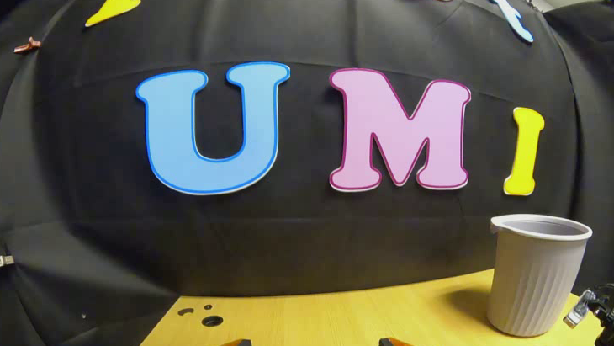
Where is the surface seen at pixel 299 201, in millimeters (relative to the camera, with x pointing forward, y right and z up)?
(541, -15, -65)

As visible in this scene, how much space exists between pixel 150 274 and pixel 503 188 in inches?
36.83

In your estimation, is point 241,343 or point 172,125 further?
point 172,125

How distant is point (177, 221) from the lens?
51.7cm

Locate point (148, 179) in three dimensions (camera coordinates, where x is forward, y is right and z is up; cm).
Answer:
(49.9, -33.3, -0.1)

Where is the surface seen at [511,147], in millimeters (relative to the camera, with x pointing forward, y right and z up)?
(573, 546, 110)

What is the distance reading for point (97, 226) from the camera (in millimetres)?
493

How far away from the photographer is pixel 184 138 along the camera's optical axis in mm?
497

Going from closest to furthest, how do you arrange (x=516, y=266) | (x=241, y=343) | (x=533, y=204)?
(x=241, y=343), (x=516, y=266), (x=533, y=204)

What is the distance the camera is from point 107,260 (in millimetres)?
500

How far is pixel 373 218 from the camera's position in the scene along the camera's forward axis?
0.560 metres

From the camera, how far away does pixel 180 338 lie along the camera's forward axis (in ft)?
1.299

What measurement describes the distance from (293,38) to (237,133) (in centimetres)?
26.4

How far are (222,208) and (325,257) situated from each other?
254mm

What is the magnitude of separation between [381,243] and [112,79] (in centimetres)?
76.7

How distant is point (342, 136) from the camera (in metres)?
0.537

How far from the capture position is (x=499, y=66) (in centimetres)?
56.0

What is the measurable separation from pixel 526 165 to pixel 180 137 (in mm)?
875

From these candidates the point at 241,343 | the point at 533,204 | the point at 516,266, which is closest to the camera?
the point at 241,343

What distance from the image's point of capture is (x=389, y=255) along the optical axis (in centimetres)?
57.6

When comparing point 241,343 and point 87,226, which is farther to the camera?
point 87,226

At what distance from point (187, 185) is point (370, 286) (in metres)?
0.496

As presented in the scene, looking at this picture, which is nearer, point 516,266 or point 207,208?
point 516,266
